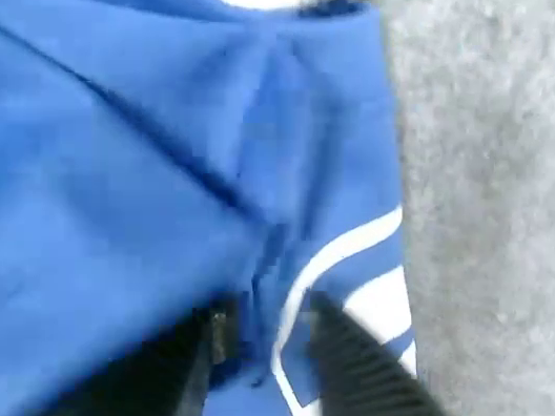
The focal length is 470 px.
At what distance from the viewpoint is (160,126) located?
118mm

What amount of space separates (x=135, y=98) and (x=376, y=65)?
0.059 metres

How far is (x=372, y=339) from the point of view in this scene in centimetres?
11.0

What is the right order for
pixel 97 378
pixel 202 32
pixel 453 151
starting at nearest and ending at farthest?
pixel 97 378, pixel 202 32, pixel 453 151

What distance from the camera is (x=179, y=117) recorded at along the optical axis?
0.117m

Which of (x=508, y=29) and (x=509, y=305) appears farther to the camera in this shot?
(x=509, y=305)

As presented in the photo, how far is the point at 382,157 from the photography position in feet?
0.400

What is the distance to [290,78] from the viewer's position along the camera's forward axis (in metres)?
0.118

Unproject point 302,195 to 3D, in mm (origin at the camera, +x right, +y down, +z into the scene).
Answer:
(6, -3, 124)

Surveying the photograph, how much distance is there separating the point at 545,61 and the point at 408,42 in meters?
0.039

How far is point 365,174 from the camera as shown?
0.402ft

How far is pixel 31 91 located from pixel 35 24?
0.015 m

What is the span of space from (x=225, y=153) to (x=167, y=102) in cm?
1.9

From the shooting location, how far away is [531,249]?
0.151 metres

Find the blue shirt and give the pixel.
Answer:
(81, 182)

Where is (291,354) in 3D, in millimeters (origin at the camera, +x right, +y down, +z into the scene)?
(4, 42, 136)

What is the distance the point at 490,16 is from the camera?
0.128 metres

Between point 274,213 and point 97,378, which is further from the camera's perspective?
point 274,213
